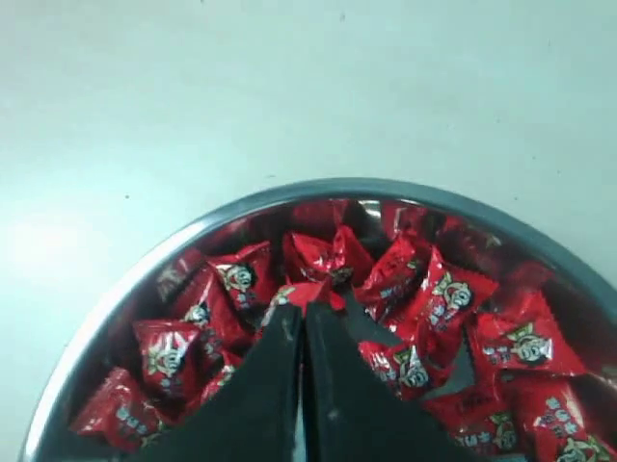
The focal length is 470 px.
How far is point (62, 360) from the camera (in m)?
0.183
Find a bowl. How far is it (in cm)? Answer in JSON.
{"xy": [511, 250], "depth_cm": 17.4}
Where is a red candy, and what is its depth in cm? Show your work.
Position in the image: (245, 271)
Opposite edges: (238, 252), (254, 307)
Span in pixels = √((254 − 238)² + (307 − 252)²) = 57 px
Real span ≈ 2.4 cm
Depth = focal length × real span ÷ span in pixels = 470 × 2.4 ÷ 57 = 19.8 cm
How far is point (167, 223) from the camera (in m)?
0.237
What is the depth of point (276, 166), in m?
0.237
